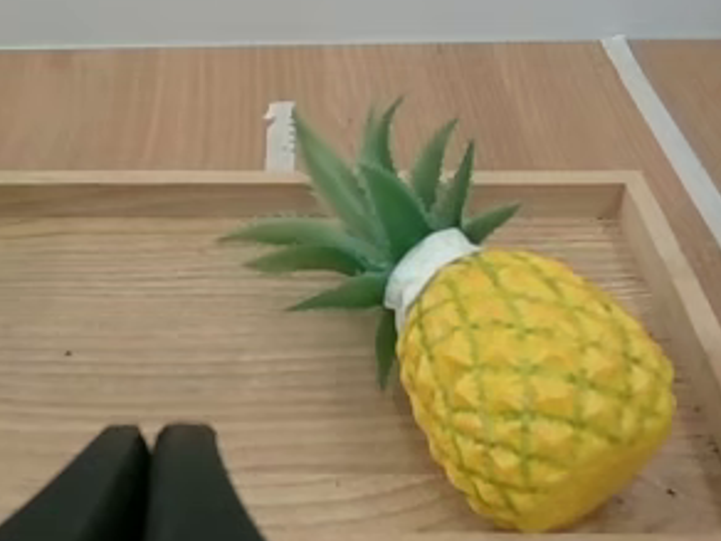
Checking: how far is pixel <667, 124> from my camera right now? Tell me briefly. 41.8 cm or so.
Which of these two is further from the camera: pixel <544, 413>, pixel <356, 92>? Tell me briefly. Pixel <356, 92>, I'd say.
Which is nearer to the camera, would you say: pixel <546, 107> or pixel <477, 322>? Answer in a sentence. It looks like pixel <477, 322> is nearer.
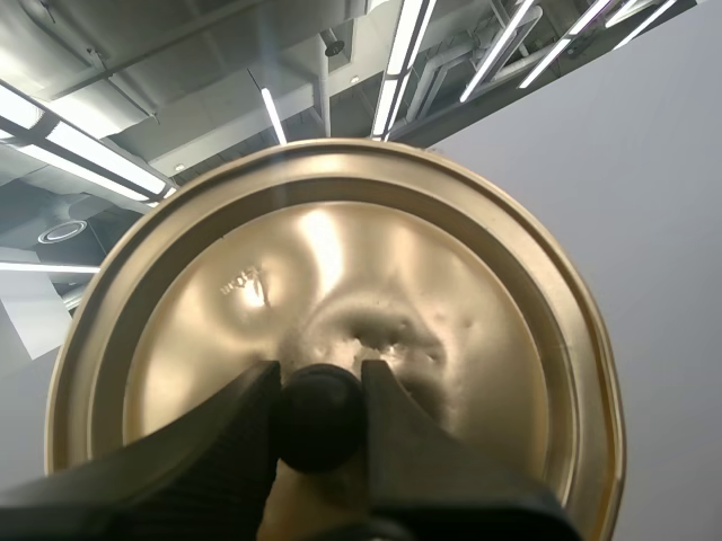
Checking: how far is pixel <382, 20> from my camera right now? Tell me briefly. 270.0 cm or so.
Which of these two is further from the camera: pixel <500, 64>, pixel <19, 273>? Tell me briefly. Pixel <500, 64>, I'd say.
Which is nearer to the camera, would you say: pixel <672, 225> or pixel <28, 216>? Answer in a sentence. It looks like pixel <672, 225> is nearer.
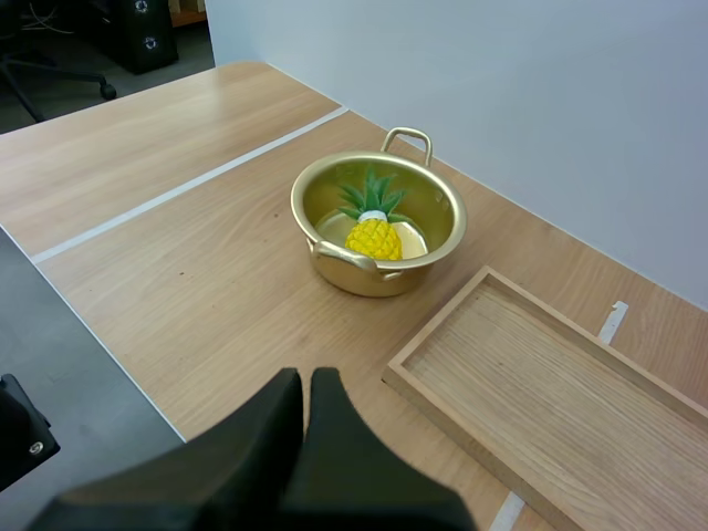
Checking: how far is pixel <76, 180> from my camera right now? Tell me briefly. 47.3 cm or so.
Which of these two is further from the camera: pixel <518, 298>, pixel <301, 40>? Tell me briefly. Pixel <301, 40>, I'd say.
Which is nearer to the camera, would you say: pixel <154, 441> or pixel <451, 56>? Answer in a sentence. It looks like pixel <451, 56> is nearer.
